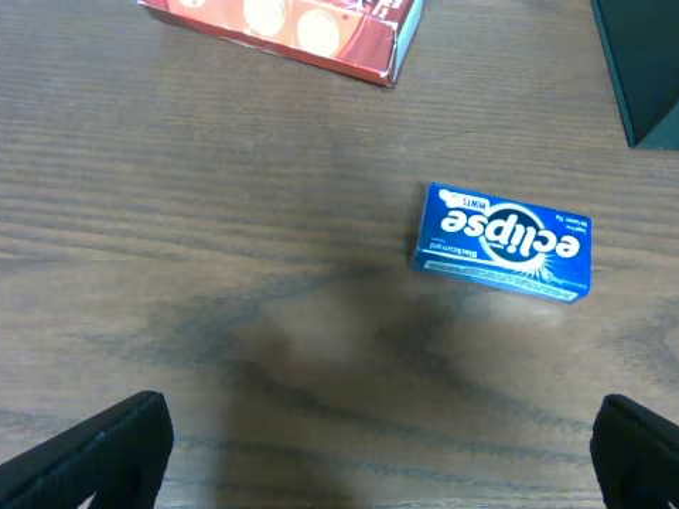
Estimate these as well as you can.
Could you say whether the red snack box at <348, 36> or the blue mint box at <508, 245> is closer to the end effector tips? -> the blue mint box
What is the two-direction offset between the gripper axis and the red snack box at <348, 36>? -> left: 1.4 cm, up: 7.0 cm
